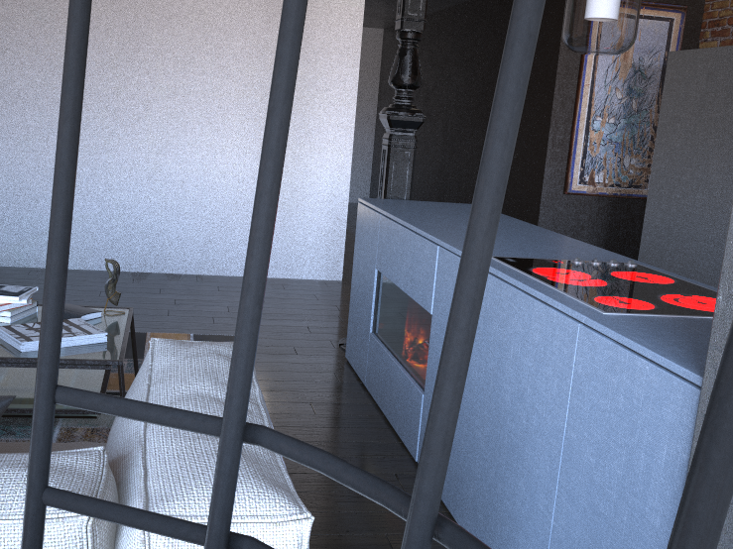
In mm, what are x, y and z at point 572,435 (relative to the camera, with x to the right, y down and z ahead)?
(471, 369, 2043)

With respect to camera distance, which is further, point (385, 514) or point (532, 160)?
point (532, 160)

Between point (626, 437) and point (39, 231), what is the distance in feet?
17.1

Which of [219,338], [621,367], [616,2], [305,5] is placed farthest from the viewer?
[219,338]

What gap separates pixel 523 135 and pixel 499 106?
7129 millimetres

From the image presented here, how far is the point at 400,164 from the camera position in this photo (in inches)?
181

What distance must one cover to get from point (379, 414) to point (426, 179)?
6400 millimetres

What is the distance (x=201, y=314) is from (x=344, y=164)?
6.08 feet

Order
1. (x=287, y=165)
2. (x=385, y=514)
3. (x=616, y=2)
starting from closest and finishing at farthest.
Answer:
(x=616, y=2)
(x=385, y=514)
(x=287, y=165)

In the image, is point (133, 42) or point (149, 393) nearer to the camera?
point (149, 393)

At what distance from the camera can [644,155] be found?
6934mm

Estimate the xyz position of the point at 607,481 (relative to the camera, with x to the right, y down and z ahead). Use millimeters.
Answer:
(505, 435, 1880)

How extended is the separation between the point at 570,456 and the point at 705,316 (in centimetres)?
46

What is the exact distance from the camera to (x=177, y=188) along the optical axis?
627 cm

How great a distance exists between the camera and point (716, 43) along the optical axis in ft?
22.0

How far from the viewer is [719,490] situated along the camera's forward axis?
9.4 inches

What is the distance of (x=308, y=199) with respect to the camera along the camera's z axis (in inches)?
256

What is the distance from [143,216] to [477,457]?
13.9ft

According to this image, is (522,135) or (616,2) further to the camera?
(522,135)

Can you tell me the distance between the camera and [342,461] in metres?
0.42

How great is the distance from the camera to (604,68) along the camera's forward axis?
22.1 feet

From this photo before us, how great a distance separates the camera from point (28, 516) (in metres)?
0.48

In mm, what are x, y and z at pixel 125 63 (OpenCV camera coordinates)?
(-1673, -1464, 6033)
